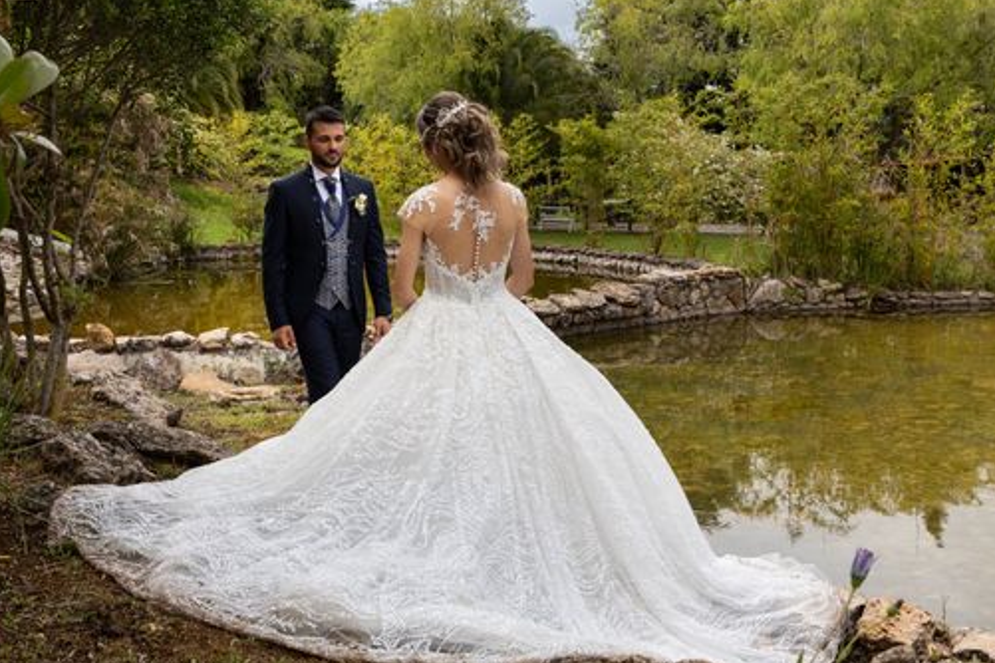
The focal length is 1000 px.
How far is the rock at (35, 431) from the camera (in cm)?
435.9
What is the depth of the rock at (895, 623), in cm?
349.6
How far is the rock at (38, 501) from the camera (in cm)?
361.1
